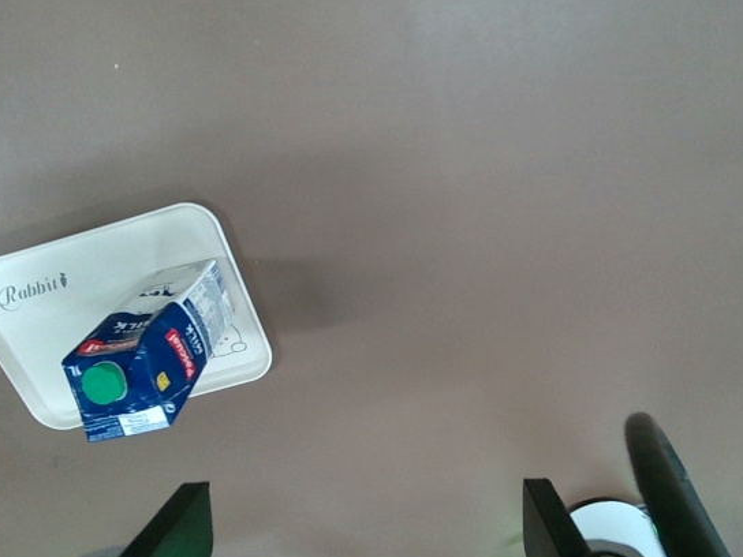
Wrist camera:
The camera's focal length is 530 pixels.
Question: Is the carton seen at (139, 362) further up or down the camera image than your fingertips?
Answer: The carton seen at (139, 362) is further up in the camera image.

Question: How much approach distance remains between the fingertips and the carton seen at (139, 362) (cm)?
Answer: Approx. 24.3 centimetres.

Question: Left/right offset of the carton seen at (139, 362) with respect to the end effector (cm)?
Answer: Just about 18.9 centimetres left.

